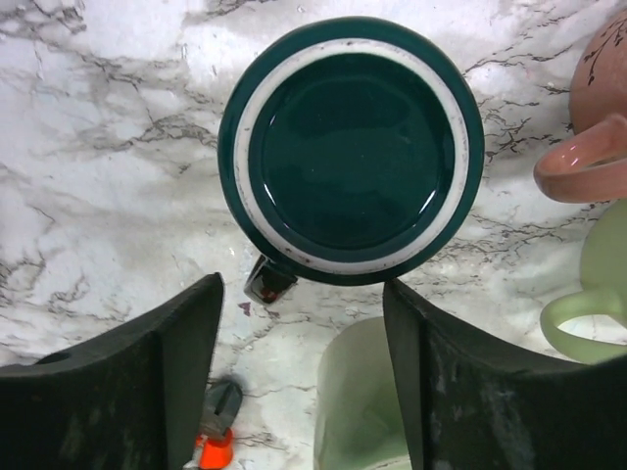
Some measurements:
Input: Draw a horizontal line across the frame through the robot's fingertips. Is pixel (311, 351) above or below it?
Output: below
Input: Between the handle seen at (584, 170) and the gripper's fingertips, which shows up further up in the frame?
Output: the handle seen at (584, 170)
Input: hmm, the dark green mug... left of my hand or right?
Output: right
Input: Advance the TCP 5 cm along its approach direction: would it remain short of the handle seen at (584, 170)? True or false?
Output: false
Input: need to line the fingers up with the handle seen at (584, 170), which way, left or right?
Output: right
